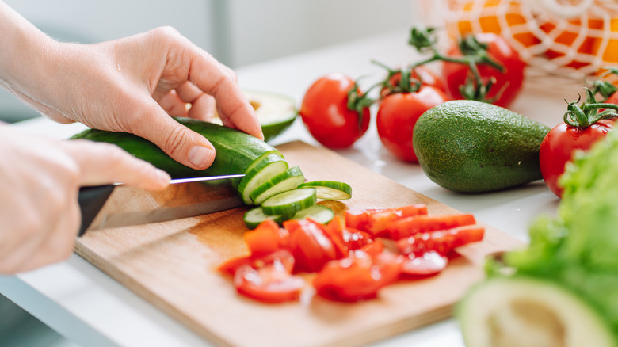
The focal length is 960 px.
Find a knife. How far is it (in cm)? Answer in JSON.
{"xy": [155, 203], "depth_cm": 73.2}
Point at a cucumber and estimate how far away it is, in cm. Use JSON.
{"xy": [219, 135], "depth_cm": 80.4}
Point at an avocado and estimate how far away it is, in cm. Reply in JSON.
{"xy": [477, 146], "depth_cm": 76.0}
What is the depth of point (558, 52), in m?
0.976
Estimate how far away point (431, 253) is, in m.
0.671
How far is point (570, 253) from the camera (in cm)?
53.1
